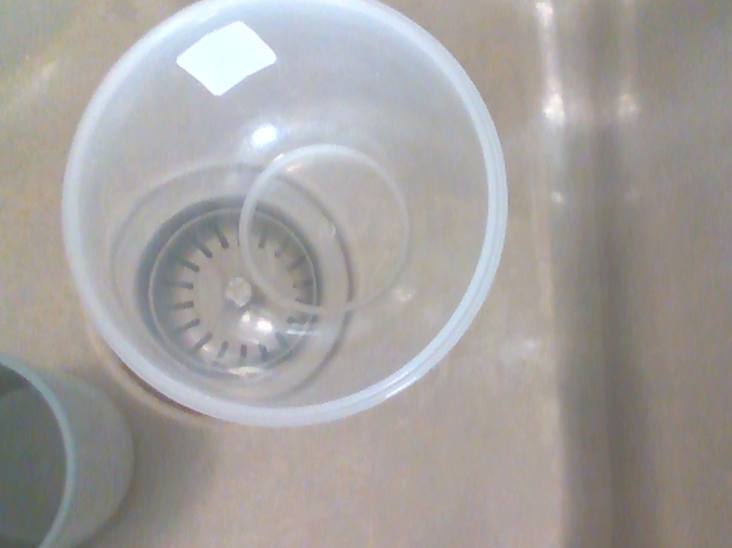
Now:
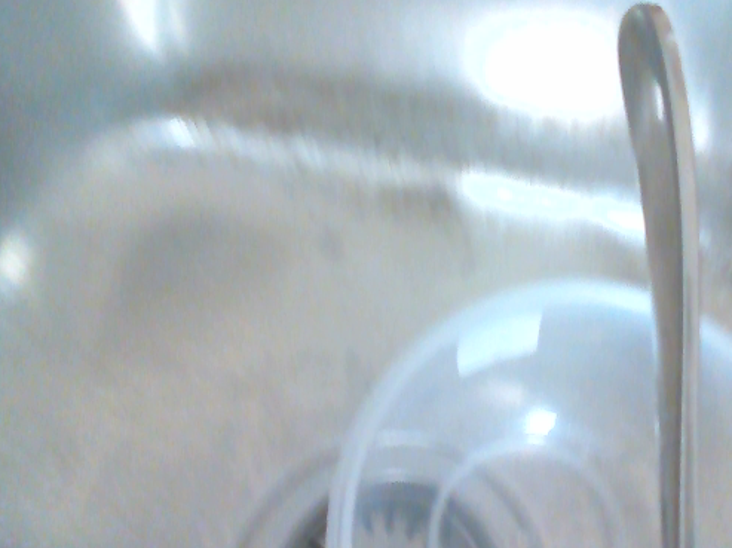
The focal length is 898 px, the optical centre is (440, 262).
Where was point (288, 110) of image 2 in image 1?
out of view
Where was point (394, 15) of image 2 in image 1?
out of view
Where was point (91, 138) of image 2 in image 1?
out of view
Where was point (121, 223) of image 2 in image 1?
out of view
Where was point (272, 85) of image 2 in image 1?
out of view
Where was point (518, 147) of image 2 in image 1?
out of view
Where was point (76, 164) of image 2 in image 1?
out of view
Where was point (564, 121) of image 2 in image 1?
out of view
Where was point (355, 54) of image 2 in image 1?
out of view
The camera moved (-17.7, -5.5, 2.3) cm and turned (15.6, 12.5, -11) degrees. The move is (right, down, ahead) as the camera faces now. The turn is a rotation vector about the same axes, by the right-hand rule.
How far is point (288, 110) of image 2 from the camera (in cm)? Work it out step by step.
Match in image 1: out of view, so can't triangulate
Depth ≈ 33.9 cm
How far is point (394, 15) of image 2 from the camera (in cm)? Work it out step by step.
Match in image 1: out of view, so can't triangulate
Depth ≈ 32.4 cm
